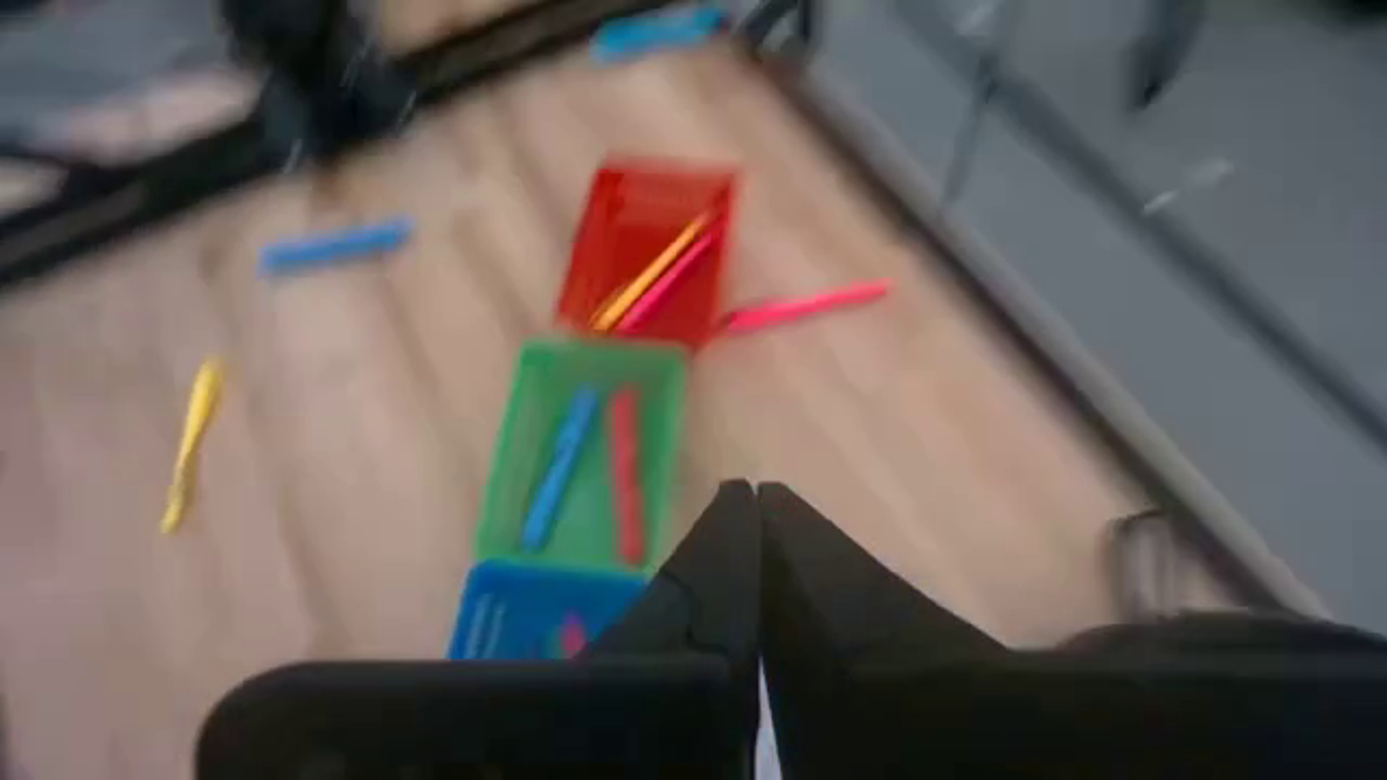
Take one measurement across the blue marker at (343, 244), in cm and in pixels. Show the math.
Physical span ≈ 12.6 cm
Endpoints: (261, 262), (410, 231)
Span in pixels = √((410 - 261)² + (262 - 231)²) = 152 px
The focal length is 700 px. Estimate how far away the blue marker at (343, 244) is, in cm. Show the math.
Depth = focal length × physical span / span in pixels = 700 × 12.6 / 152 = 58.0 cm
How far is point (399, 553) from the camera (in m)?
0.482
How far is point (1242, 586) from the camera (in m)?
0.441
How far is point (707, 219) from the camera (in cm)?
57.1
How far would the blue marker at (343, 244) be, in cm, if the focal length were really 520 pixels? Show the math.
Depth = focal length × physical span / span in pixels = 520 × 12.6 / 152 = 43.1 cm
